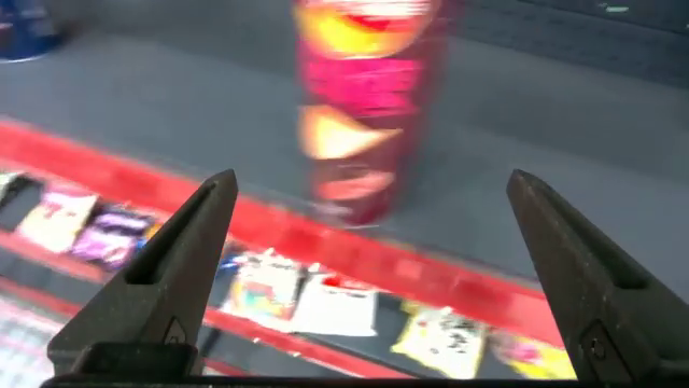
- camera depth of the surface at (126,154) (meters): 0.267
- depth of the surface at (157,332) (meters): 0.072
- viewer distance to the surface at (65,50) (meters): 0.337
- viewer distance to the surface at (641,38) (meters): 0.360
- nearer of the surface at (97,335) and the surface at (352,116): surface at (97,335)
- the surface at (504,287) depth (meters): 0.233
